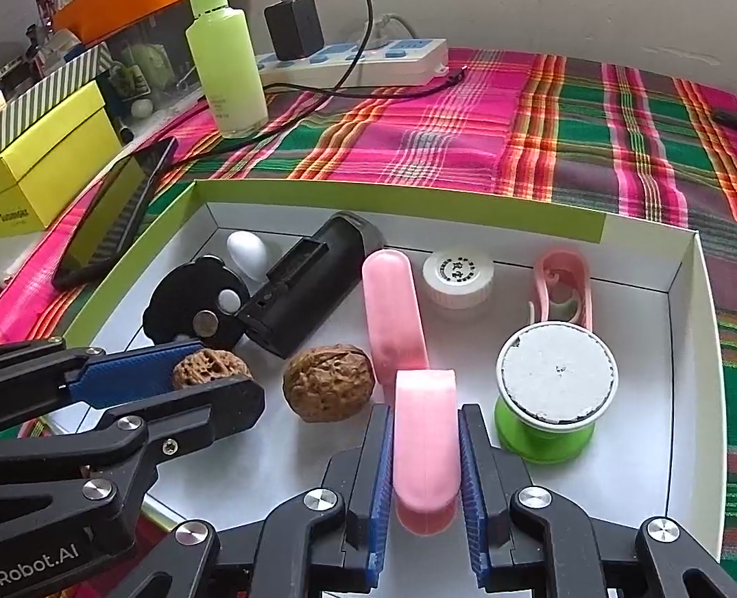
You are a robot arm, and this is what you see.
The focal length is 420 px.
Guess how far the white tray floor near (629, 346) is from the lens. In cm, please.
The white tray floor near (629, 346) sits about 13.4 centimetres away.
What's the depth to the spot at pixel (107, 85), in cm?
Its depth is about 47.2 centimetres.
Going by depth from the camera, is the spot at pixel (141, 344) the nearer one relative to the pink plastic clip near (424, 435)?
no
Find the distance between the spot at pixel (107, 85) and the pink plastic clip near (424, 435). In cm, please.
Approximately 64.5 centimetres.
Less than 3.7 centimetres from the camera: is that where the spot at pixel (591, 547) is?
no
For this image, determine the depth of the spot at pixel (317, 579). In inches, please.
Around 2.5 inches.
